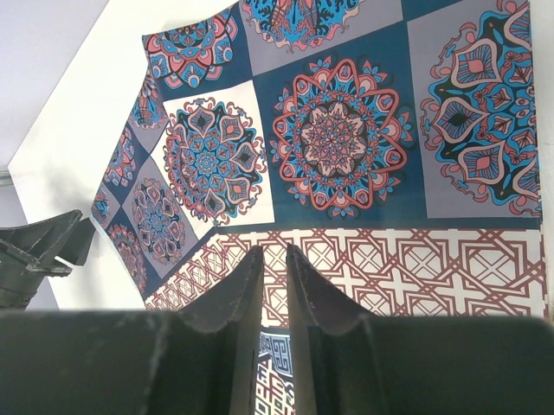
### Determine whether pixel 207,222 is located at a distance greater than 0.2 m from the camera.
Yes.

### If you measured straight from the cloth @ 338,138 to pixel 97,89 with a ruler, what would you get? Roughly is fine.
The distance is about 0.35 m.

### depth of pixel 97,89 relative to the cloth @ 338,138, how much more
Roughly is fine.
Pixel 97,89 sits 0.19 m further back.

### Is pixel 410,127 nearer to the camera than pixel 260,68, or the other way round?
That's pixel 410,127.

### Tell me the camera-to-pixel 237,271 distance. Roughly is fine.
Maybe 0.11 m.

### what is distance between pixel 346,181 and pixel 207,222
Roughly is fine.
Around 0.17 m.

